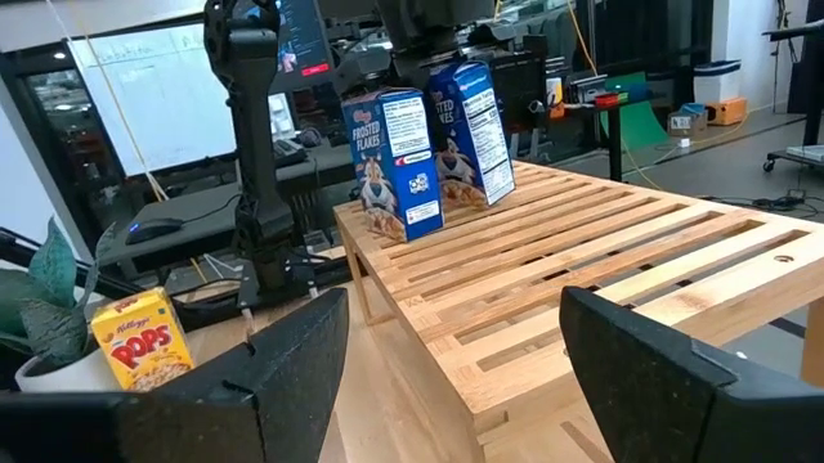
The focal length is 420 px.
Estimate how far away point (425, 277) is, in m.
0.298
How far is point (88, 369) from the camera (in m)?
0.474
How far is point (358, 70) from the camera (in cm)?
33.6
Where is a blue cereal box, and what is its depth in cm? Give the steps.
Location: (384, 115)
Endpoints: (380, 90), (407, 239)
Size in pixels = sqrt((407 - 380)^2 + (239 - 90)^2) = 151 px
Physical size: about 12.5 cm
Distance from the camera = focal length * physical size / size in pixels = 420 * 12.5 / 151 = 34.8 cm
